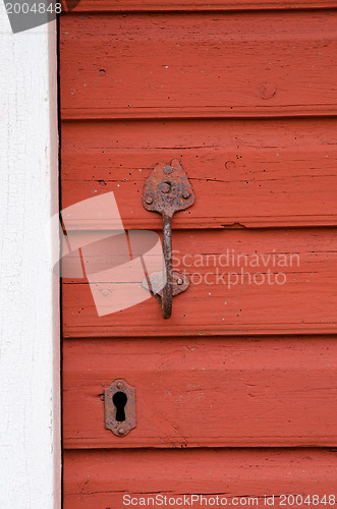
[INFO] the decorative metal plate @ (113, 408) depth value (inches): 27.6
[INFO] lens-to-metal handle grip @ (167, 202) distance (inches): 27.8
[INFO] camera-to-keyhole @ (119, 405) distance (inches): 27.8
[INFO] the spot at (258, 110) observed depth (inches): 28.2
[INFO] the spot at (38, 73) depth value (inches): 26.3
